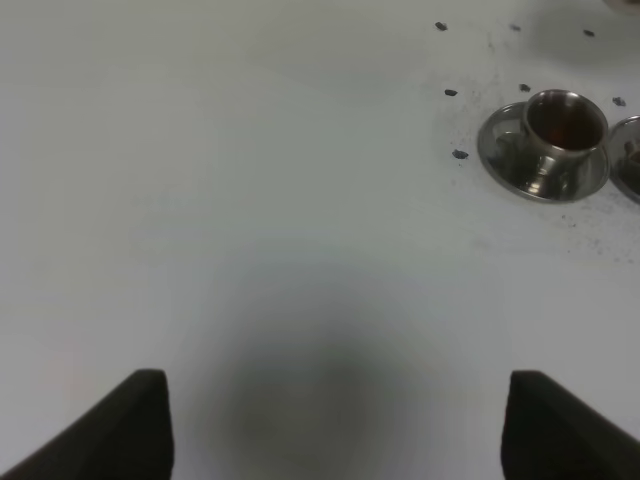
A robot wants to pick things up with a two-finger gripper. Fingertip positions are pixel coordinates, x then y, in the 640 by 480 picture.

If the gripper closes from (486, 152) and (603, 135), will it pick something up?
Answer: Yes

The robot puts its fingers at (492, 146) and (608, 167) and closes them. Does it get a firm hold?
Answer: Yes

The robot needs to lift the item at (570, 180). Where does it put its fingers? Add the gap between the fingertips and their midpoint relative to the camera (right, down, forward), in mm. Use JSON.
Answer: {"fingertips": [[485, 147], [609, 149]], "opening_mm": 89, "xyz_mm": [161, -62, 429]}

